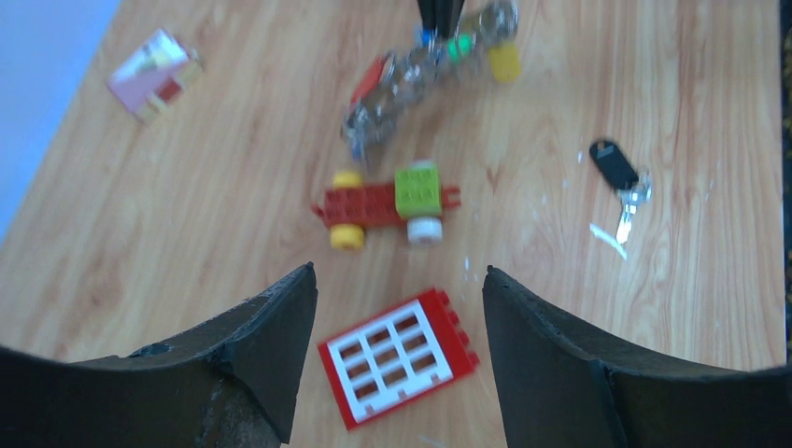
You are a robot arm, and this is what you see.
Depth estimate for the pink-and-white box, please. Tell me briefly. Depth: 428 millimetres.
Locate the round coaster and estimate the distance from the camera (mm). This photo doesn't show any round coaster.
